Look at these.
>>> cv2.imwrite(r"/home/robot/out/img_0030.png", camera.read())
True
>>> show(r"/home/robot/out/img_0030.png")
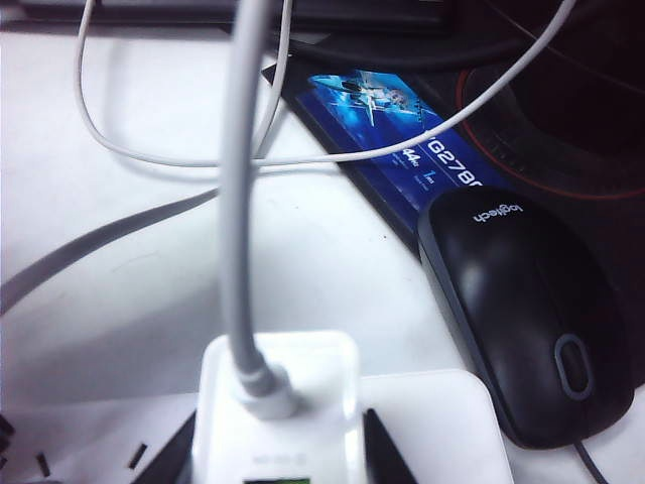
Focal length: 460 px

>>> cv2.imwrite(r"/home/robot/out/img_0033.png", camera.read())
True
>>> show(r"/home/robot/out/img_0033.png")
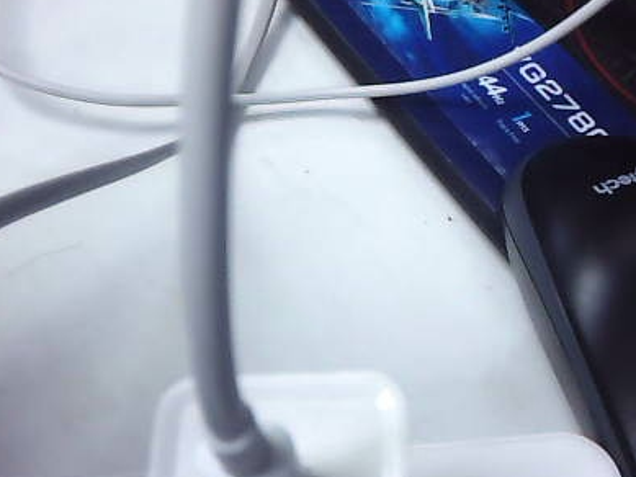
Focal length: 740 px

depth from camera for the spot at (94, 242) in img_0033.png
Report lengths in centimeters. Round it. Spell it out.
twenty centimetres
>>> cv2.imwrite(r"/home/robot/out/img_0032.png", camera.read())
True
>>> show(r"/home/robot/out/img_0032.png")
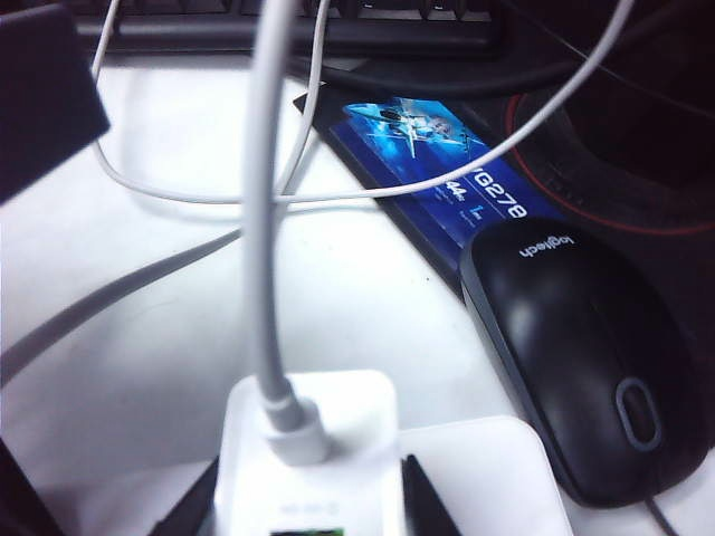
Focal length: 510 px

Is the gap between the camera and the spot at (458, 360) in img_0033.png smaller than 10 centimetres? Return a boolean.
false
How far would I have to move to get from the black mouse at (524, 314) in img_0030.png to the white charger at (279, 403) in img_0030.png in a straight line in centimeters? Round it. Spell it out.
ten centimetres
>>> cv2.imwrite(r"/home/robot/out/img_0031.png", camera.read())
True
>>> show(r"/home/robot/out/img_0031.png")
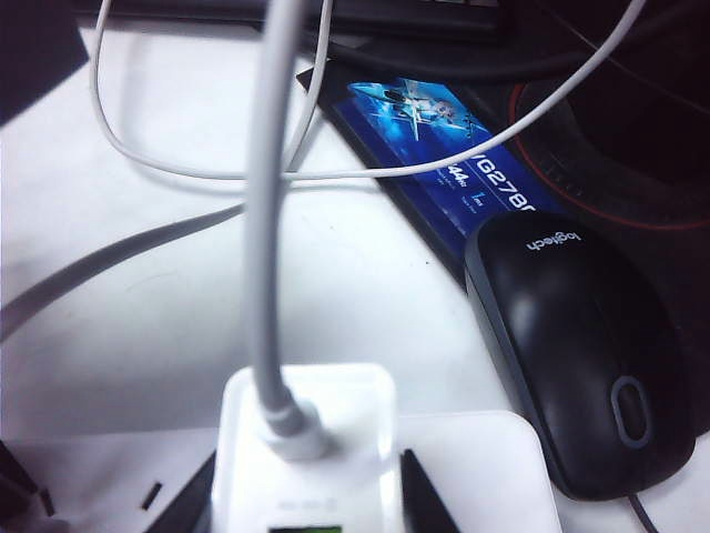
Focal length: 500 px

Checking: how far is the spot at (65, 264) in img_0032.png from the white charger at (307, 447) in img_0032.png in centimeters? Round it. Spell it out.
sixteen centimetres
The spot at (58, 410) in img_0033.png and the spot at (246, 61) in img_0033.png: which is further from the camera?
the spot at (246, 61) in img_0033.png
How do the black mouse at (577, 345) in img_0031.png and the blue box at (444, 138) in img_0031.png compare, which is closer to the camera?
the black mouse
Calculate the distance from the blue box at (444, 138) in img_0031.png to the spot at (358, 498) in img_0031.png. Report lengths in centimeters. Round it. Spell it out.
seventeen centimetres
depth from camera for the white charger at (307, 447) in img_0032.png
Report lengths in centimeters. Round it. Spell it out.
eight centimetres
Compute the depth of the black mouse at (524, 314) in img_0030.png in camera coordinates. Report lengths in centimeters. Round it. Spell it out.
fifteen centimetres
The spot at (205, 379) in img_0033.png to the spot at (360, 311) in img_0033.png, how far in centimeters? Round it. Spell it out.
twelve centimetres
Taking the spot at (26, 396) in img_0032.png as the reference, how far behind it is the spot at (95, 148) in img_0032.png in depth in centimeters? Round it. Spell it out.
six centimetres
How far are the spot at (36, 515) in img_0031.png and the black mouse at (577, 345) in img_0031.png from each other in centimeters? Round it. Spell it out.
sixteen centimetres
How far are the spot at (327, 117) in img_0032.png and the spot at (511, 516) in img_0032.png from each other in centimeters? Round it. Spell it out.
eighteen centimetres
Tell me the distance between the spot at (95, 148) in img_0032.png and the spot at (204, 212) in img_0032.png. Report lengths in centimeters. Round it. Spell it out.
six centimetres
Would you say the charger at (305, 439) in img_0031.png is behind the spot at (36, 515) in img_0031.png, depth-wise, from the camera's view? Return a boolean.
false
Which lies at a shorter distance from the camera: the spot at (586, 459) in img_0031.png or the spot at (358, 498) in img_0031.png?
the spot at (358, 498) in img_0031.png
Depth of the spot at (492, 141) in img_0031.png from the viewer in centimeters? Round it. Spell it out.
twenty centimetres
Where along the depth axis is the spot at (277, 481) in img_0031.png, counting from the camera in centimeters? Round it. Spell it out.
nine centimetres
